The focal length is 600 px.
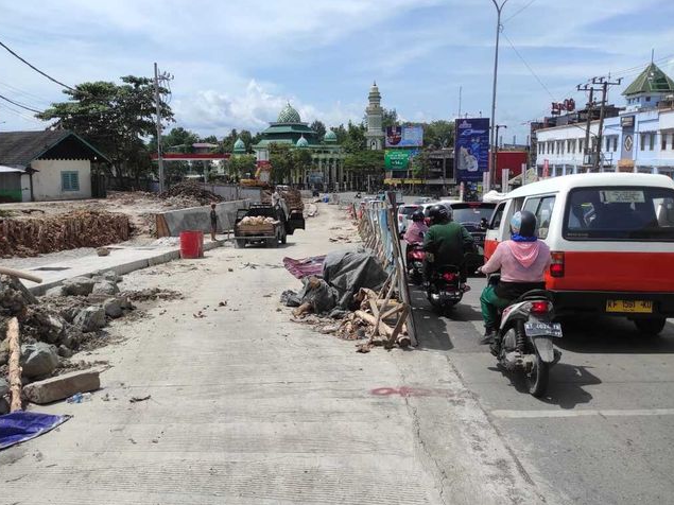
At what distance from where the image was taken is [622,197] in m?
7.14

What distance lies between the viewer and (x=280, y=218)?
24951 millimetres

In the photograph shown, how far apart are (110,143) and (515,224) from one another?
48.6 m

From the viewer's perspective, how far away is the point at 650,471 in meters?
4.02

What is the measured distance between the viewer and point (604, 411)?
16.9 ft

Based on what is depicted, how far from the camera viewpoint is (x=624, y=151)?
53.6 m

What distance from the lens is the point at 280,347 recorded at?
7626 mm

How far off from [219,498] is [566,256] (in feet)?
16.0

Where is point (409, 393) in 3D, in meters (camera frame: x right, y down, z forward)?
(0.69, 1.34, 5.71)

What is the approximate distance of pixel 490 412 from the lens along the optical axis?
17.1 ft

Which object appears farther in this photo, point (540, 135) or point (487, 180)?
point (540, 135)

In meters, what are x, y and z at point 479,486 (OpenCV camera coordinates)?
(0.93, 1.53, 3.92)

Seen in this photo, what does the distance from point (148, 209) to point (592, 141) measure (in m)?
46.0

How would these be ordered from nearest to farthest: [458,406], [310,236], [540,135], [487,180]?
[458,406]
[310,236]
[487,180]
[540,135]

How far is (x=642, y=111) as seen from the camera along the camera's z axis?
50.3 metres

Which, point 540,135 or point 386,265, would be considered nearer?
point 386,265

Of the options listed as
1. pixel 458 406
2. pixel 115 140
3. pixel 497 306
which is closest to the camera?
pixel 458 406

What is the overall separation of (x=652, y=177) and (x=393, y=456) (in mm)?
4991

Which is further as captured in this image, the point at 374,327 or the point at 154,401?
the point at 374,327

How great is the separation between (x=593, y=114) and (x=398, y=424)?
80.6 meters

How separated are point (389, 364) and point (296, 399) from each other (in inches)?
58.6

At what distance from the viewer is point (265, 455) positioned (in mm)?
4344

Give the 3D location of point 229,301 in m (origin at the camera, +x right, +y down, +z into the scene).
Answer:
(-1.99, 0.92, 11.11)
